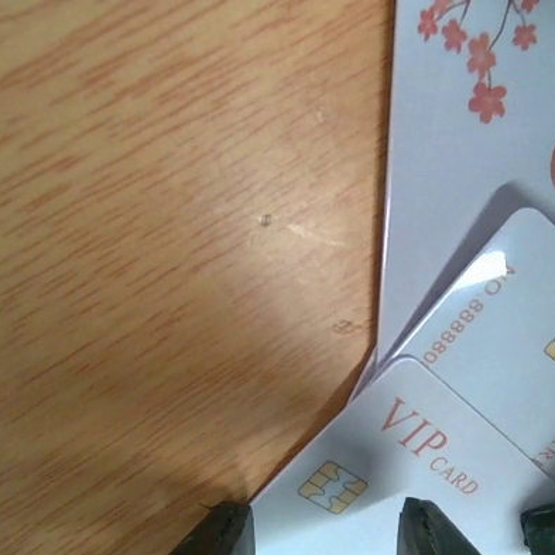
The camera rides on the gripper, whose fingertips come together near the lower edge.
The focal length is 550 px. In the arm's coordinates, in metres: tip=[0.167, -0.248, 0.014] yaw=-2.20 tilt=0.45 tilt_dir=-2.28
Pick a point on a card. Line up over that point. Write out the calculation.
Card: pixel (534, 335)
Going straight down, the gripper lands at: (311, 508)
Offset right in the image ≈ 0.040 m
Offset up in the image ≈ 0.030 m
Image right, in the arm's axes = (cos(yaw), sin(yaw)) = (cos(-2.20), sin(-2.20)) = (-0.589, -0.808)
Image up, in the arm's axes = (-sin(yaw), cos(yaw)) = (0.808, -0.589)
Move = offset right * image right + offset up * image up = 0.040 * (-0.589, -0.808) + 0.030 * (0.808, -0.589) = (0.001, -0.050) m
Goal = tip + move = (0.167, -0.248) + (0.001, -0.050) = (0.168, -0.298) m
Length of the move = sqrt(0.001^2 + (-0.050)^2) = 0.050 m
Already lined up (within 0.02 m)? 0.050 >= 0.02, so no
